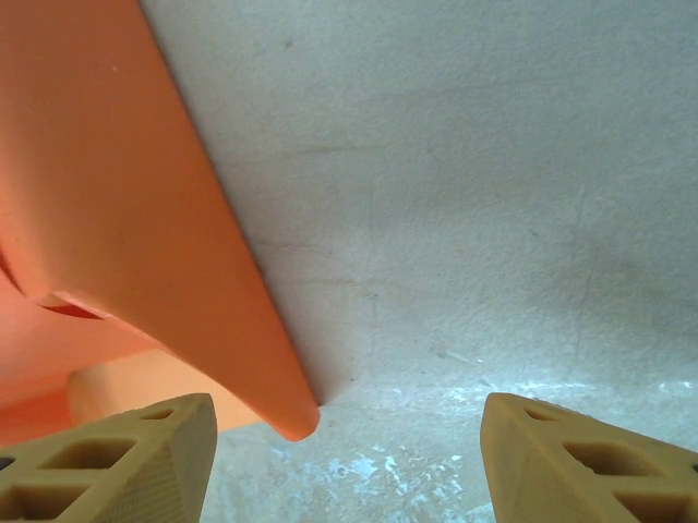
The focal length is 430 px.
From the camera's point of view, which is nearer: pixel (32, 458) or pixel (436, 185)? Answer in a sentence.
The nearer one is pixel (32, 458).
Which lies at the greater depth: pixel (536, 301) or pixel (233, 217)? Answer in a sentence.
Pixel (233, 217) is the farther one.
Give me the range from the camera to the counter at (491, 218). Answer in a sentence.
Its depth is about 11.9 cm.
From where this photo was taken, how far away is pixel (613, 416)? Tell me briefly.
About 11.5 cm.
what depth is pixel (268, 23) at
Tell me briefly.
Close to 13.9 cm.
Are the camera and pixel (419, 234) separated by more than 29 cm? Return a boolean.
false
